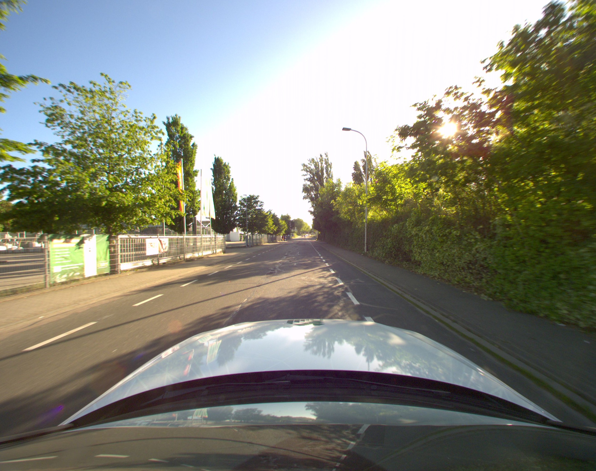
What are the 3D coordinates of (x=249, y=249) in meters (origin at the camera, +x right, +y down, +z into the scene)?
(-6.41, 1.79, 26.94)

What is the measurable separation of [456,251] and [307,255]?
10.8 metres

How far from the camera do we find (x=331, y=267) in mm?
10384

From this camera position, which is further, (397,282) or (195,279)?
(195,279)

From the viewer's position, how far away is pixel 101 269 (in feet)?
27.6

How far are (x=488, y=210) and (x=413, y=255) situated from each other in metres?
3.56

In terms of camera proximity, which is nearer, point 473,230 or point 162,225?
point 473,230

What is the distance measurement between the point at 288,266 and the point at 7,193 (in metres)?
10.7

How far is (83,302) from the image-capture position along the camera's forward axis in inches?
219

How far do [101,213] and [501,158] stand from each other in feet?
42.2

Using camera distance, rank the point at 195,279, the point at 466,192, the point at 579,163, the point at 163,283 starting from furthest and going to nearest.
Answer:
the point at 195,279 > the point at 163,283 > the point at 466,192 > the point at 579,163

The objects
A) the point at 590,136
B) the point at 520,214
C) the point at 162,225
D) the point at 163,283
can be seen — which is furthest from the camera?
the point at 162,225

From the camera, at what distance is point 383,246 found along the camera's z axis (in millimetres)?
12564

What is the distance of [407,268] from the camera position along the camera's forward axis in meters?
9.02

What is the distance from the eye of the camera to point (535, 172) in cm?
428

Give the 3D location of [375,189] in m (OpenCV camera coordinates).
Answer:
(3.74, -2.26, 11.38)

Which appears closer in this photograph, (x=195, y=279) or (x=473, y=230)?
(x=473, y=230)

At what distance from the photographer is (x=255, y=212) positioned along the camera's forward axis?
34402mm

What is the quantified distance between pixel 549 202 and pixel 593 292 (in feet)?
5.20

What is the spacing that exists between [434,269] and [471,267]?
1.52m

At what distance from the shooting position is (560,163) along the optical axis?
12.0ft

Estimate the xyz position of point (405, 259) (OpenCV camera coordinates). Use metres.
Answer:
(4.54, 1.09, 9.75)

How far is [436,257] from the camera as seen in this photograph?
24.1ft
